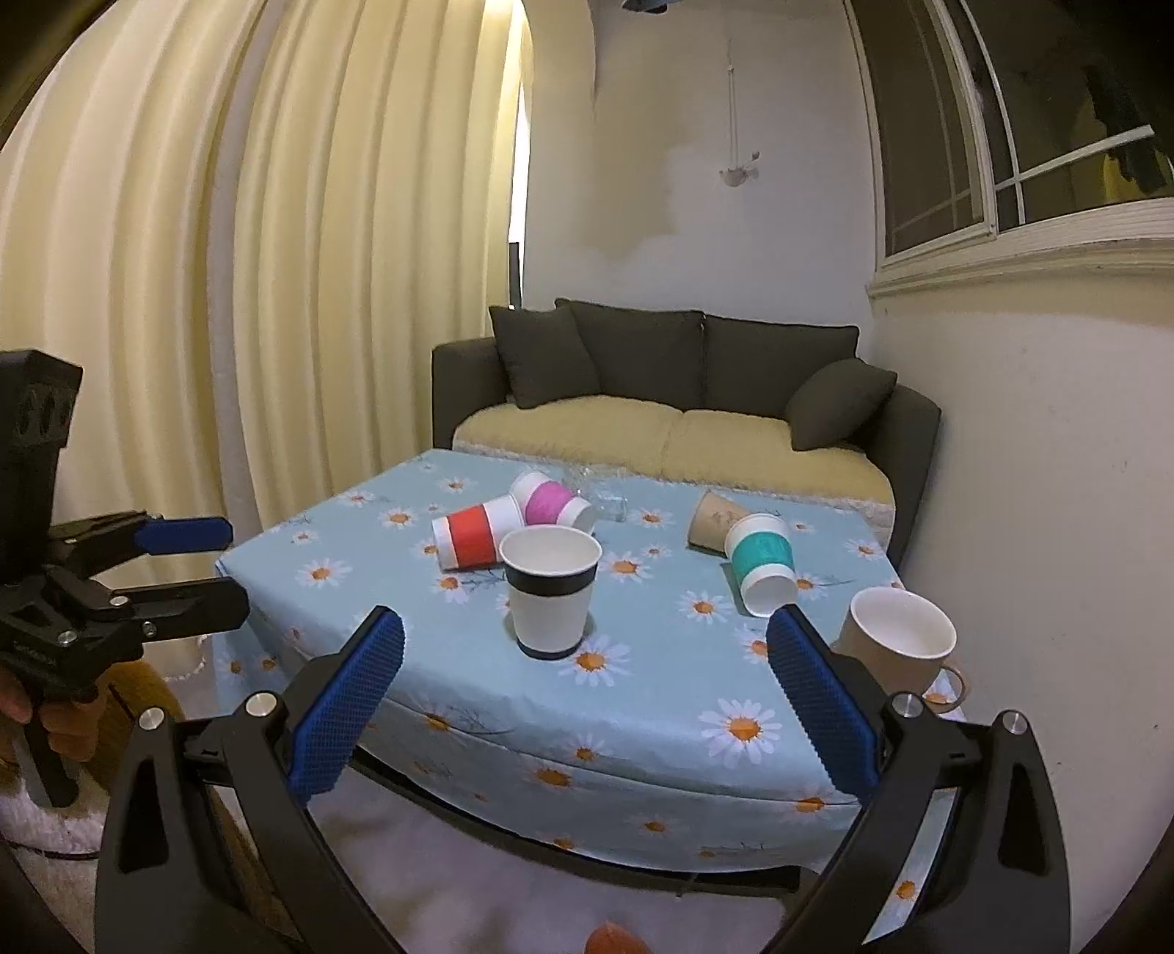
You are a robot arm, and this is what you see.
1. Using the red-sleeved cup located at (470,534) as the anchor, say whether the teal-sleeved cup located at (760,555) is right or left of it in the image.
right
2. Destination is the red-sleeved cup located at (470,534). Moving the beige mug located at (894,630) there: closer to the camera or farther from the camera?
farther
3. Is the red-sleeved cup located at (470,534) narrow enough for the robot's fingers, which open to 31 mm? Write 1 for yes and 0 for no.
0
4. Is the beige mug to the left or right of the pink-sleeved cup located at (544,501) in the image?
right
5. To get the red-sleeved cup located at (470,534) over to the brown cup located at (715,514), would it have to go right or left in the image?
right
